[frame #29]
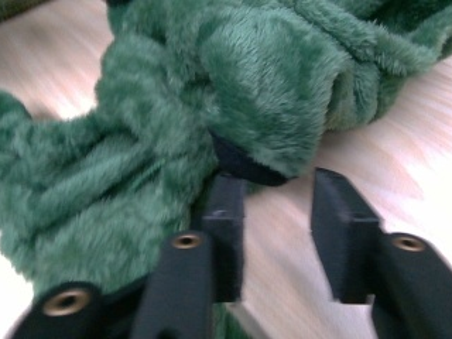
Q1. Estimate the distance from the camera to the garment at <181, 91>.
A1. 0.141 m.

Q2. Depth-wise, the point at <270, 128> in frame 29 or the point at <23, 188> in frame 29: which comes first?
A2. The point at <270, 128> in frame 29.

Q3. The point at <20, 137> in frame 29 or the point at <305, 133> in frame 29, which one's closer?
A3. The point at <305, 133> in frame 29.

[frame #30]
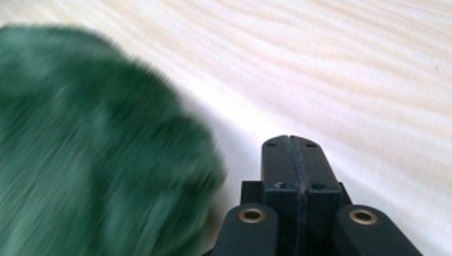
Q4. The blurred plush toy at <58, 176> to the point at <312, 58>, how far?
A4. 0.148 m.

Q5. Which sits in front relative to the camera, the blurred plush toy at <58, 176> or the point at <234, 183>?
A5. The blurred plush toy at <58, 176>.

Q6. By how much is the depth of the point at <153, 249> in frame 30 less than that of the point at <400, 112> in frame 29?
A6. 0.072 m.

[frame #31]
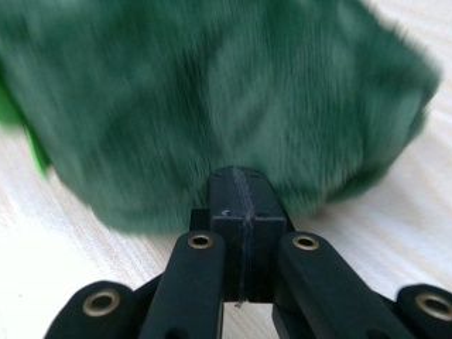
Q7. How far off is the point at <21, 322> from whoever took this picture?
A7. 0.114 m.

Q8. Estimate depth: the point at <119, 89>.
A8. 0.110 m.

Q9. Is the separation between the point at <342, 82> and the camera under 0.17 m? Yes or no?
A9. Yes.

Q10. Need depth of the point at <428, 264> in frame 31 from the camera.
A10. 0.121 m.

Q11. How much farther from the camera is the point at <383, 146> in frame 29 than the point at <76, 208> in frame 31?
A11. 0.021 m.

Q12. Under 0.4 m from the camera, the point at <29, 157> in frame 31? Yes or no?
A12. Yes.

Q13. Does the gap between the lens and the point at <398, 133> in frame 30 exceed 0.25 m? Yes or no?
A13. No.

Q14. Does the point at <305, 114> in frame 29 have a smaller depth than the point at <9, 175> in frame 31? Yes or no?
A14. Yes.

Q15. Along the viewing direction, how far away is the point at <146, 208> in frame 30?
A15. 0.098 m.

